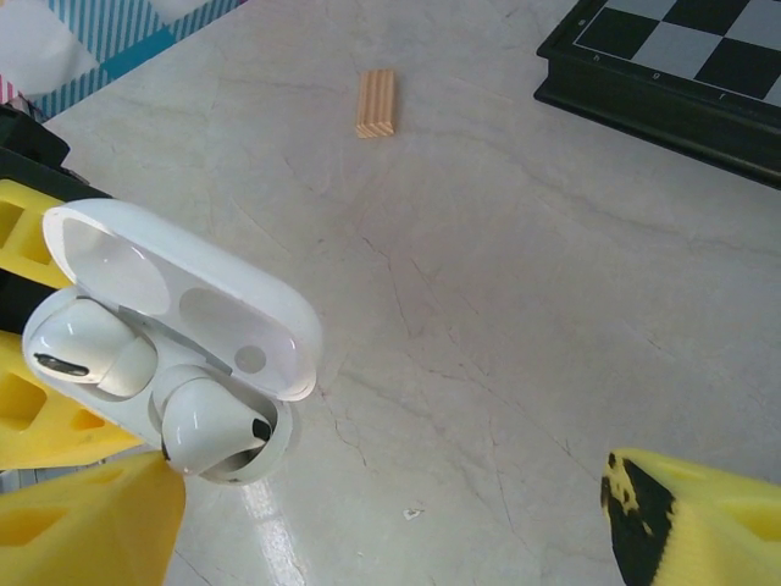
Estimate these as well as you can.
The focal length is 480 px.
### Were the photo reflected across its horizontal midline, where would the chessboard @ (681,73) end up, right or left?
right

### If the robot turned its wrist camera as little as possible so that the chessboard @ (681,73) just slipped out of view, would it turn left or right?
left

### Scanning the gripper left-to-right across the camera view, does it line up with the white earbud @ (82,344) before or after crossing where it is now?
before

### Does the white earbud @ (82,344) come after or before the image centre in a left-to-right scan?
before

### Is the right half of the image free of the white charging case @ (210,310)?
yes

